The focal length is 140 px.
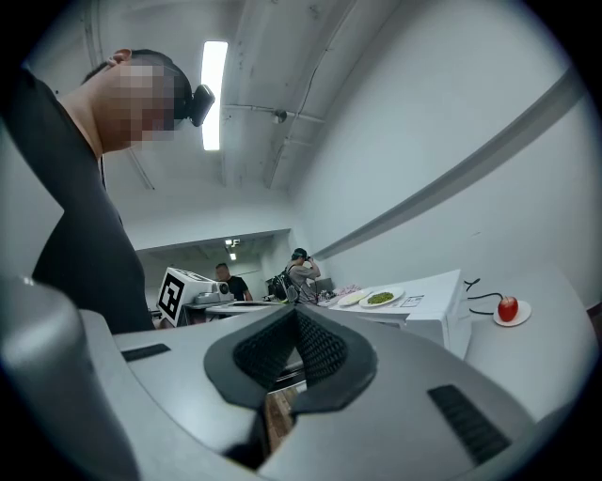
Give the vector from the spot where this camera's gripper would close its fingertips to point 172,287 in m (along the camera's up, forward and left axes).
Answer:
(-0.016, 0.044, 0.165)

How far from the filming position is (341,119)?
1.42m

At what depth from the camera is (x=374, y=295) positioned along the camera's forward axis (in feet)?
1.48

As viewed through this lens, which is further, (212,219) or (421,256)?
(212,219)

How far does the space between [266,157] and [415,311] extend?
284.1 cm

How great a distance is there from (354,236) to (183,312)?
1912mm

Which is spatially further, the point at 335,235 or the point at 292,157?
the point at 292,157

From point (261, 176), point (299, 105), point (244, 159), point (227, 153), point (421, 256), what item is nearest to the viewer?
point (421, 256)

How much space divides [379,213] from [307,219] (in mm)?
1449

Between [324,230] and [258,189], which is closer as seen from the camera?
[324,230]

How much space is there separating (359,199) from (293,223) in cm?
164.7

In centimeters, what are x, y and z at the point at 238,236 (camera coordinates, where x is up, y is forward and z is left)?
(2.5, 246.7, 108.5)

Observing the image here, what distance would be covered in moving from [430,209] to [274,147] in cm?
236.1

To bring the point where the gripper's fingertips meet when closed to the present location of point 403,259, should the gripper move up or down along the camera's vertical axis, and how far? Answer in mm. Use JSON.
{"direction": "down", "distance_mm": 173}

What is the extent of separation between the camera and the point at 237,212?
253.7 centimetres

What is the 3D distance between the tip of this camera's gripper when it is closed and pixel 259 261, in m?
5.32

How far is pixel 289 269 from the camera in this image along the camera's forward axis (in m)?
1.91

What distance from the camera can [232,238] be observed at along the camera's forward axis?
245.4cm

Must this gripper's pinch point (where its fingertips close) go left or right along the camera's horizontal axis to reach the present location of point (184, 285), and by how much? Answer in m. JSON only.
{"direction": "left", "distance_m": 0.140}

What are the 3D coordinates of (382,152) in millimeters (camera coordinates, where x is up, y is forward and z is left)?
(811, 1121, -800)

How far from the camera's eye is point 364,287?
5.835 feet

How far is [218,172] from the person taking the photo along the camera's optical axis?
7.861ft

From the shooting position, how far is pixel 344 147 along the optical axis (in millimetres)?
1506

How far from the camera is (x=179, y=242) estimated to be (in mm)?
1978

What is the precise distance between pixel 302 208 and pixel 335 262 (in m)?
1.18

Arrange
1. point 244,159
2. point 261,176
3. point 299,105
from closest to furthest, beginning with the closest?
point 299,105, point 244,159, point 261,176

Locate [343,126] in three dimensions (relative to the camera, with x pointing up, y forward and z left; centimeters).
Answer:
(135.8, 143.0, -55.4)
